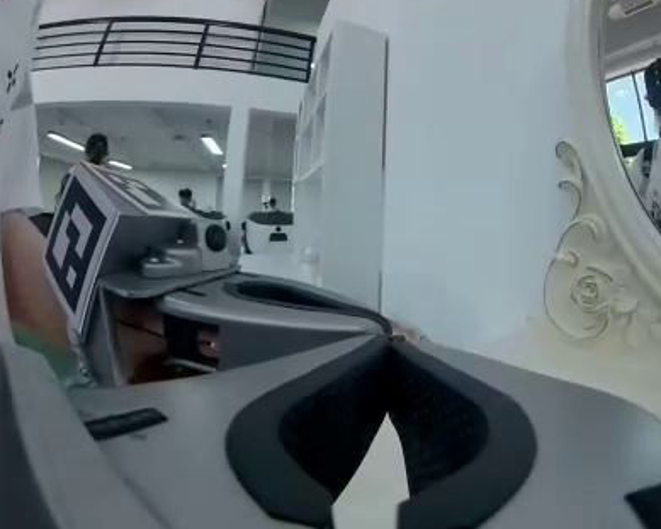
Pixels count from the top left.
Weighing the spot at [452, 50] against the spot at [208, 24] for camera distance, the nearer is the spot at [452, 50].
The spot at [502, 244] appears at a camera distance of 0.46 m.
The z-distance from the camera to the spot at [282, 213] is 2.39 m.
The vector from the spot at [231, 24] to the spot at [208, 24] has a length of 0.34 m.
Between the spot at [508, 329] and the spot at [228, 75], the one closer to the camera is the spot at [508, 329].
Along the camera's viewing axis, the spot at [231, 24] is 2.66 m out.
